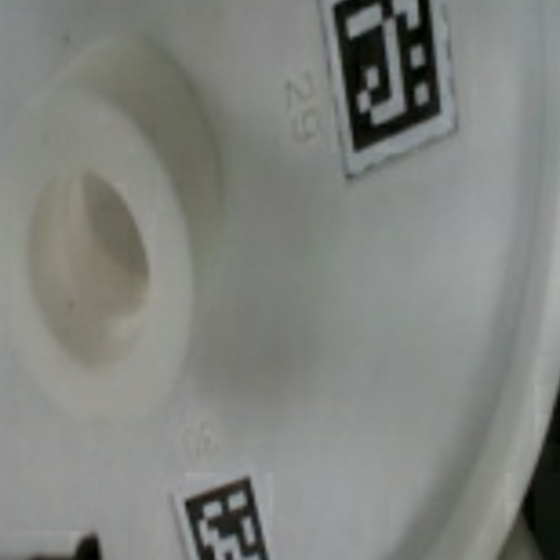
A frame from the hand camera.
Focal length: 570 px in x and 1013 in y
Measured from the camera, the point at (190, 78) is 13.4 centimetres away.
Measured in 3D, the distance from the point at (303, 423) to the point at (401, 372) is 2.7 centimetres.
Between the point at (343, 256) and the point at (547, 56), the one lying at greater depth is the point at (343, 256).
The estimated depth of the point at (169, 27) from the camera is 13.2 centimetres.
The straight-line distance between the point at (343, 256) and the point at (169, 27) is 5.0 centimetres.
In camera coordinates, the point at (303, 423) has a depth of 15.2 centimetres.
From where the picture was taken, the point at (401, 372) is about 14.4 centimetres away.
The camera is separated from the point at (449, 354) by 14.0 centimetres.
